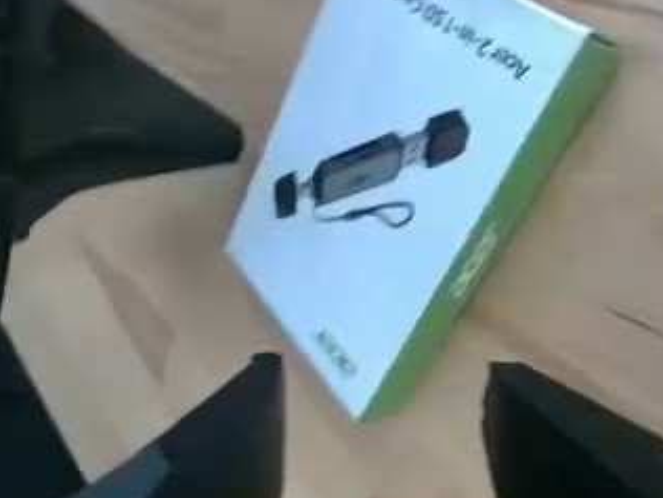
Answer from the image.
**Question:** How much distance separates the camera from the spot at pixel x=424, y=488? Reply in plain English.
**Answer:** I'd say 19.4 centimeters.

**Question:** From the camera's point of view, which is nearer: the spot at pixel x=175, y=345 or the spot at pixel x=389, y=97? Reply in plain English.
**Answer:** The spot at pixel x=389, y=97 is the nearer one.

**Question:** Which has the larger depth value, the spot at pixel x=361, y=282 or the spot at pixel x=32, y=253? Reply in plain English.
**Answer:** I'd go with the spot at pixel x=32, y=253.

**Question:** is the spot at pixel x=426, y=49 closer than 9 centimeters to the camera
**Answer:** No

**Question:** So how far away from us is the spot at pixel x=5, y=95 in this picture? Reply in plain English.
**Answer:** Roughly 19.2 centimeters from the viewpoint.

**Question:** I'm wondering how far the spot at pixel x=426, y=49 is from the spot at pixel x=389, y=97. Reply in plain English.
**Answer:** Somewhere around 1.6 centimeters.

